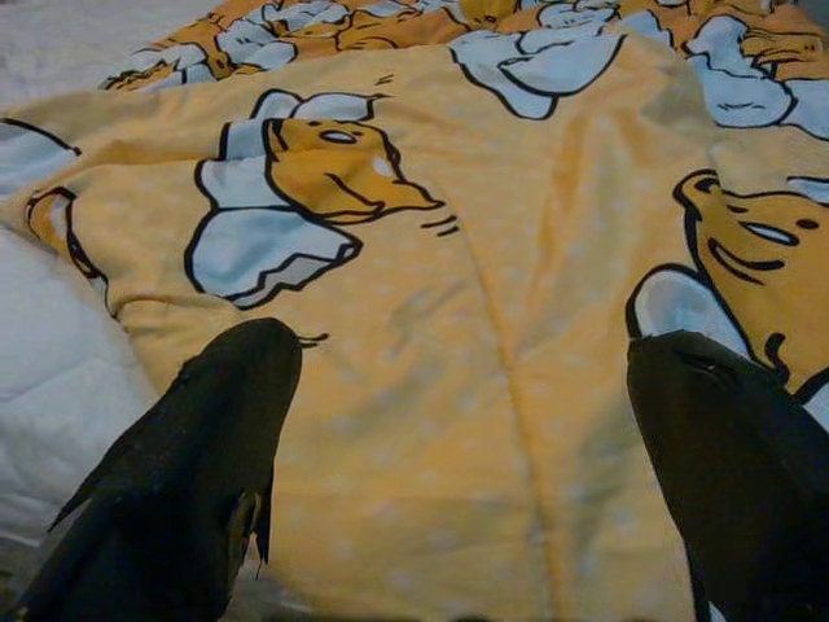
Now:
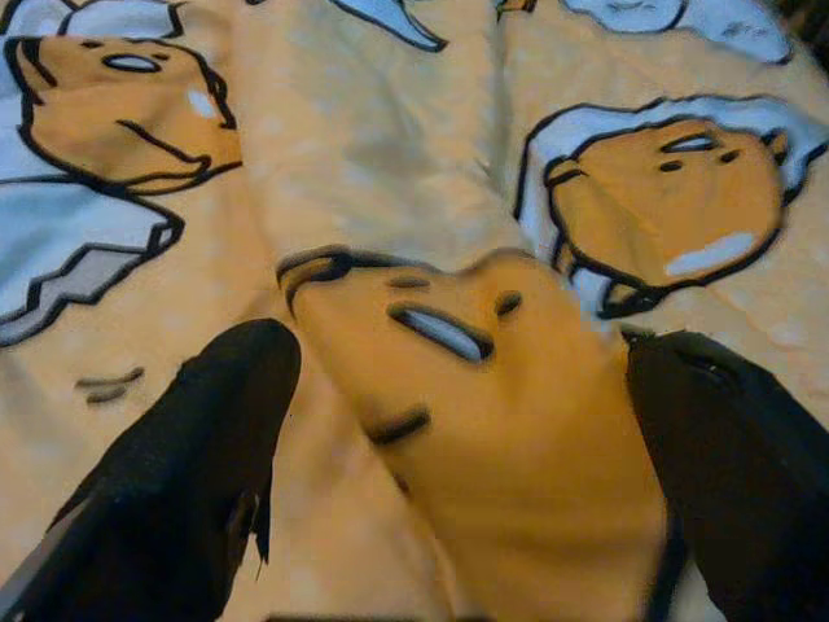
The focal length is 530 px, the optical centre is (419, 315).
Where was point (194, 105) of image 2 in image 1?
[377, 166]
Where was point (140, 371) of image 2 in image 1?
[326, 335]
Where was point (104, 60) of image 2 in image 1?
[320, 134]
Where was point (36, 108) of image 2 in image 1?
[274, 163]
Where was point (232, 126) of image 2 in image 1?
[402, 182]
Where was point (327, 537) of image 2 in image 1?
[447, 463]
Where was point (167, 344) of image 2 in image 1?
[345, 321]
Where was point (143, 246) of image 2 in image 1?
[332, 257]
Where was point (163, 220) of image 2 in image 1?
[348, 242]
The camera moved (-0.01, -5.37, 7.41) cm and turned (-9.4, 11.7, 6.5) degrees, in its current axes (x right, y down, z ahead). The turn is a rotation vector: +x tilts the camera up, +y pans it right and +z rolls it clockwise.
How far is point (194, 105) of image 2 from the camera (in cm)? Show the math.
In image 1: (377, 166)
Lens distortion: small
With the camera's turn undone = (377, 166) rotated by (9.4, -11.7, -6.5) degrees = (234, 71)
Shift in x = 234 − 194 = 40 px
Pixels from centre = 234 − 419 = -185 px
Depth = (focal length × move right − pixels from centre × move ahead) ÷ shift = (530 × (-0.01) − (-185) × 7.41) ÷ 40 = (-5.3 − (-1370.85)) ÷ 40 = 1365.55 ÷ 40 = 34.1 cm
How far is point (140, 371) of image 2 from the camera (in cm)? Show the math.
In image 1: (326, 335)
Lens distortion: small
With the camera's turn undone = (326, 335) rotated by (9.4, -11.7, -6.5) degrees = (206, 264)
Shift in y = 264 − 371 = -107 px
Pixels from centre = 264 − 315 = -51 px
Depth = (focal length × move down − pixels from centre × move ahead) ÷ shift = (530 × (-5.37) − (-51) × 7.41) ÷ (-107) = (-2846.1 − (-377.91)) ÷ (-107) = -2468.19 ÷ (-107) = 23.1 cm
